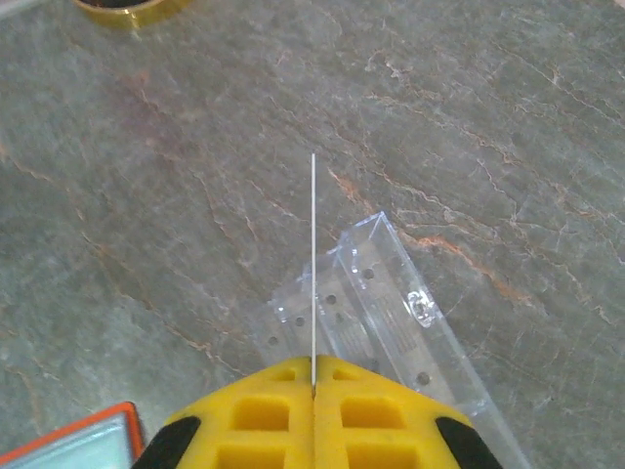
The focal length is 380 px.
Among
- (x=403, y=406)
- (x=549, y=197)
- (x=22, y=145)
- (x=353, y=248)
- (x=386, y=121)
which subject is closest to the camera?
(x=403, y=406)

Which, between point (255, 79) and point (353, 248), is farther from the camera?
point (255, 79)

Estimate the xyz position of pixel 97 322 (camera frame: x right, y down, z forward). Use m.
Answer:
(-0.169, 0.070, 0.291)

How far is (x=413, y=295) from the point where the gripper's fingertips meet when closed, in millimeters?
125

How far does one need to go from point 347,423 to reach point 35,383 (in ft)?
1.005

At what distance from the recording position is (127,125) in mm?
356

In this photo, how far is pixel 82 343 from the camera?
0.286 m

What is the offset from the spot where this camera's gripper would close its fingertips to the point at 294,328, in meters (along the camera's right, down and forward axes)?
(-0.016, 0.035, 0.181)

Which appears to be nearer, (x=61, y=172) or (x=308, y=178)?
(x=308, y=178)

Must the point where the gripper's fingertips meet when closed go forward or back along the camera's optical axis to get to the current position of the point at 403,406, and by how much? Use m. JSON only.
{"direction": "back", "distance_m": 0.025}

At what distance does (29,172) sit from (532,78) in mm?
461

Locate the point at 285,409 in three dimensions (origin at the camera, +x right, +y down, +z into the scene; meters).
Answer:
(-0.006, 0.033, 0.071)

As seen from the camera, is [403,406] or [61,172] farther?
[61,172]

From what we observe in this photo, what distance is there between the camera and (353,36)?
1.208ft

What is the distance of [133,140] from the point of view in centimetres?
34.9

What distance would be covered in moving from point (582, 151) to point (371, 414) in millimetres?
322

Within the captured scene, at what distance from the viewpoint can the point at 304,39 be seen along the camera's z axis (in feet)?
1.224

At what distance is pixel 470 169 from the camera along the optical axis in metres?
0.307

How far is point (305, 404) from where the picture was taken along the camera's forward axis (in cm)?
6.8

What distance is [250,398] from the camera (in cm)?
7.2

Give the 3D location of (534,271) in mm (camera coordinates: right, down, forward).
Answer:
(158, 29, 274)

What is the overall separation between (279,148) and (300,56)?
4.09 inches

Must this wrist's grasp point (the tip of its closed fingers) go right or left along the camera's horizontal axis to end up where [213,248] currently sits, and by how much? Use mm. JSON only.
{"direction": "left", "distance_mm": 82}

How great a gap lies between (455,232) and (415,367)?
127mm

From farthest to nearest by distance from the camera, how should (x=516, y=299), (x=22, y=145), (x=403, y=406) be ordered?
1. (x=22, y=145)
2. (x=516, y=299)
3. (x=403, y=406)

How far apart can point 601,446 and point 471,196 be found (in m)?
0.180

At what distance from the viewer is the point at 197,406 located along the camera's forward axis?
68 mm
